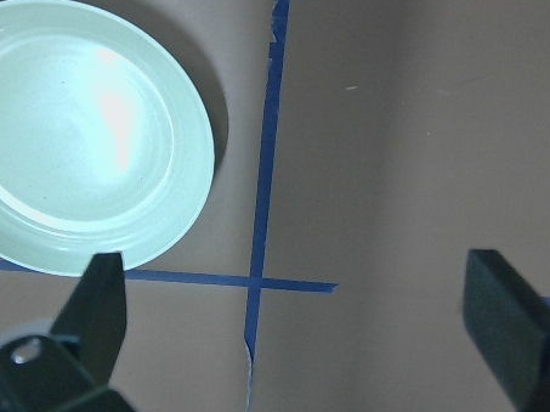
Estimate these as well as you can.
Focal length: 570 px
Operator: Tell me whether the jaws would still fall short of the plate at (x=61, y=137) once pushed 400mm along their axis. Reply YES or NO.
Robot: NO
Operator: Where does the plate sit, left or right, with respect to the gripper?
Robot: left
